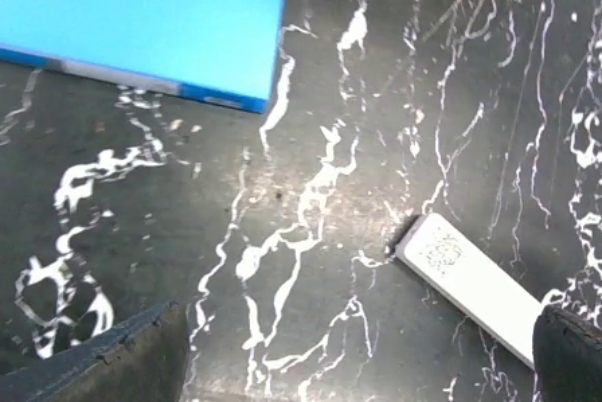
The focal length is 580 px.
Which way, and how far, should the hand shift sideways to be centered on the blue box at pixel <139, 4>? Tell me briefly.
From here, 12.4 cm to the left.
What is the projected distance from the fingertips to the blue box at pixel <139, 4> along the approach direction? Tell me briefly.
22.4 cm from the fingertips.
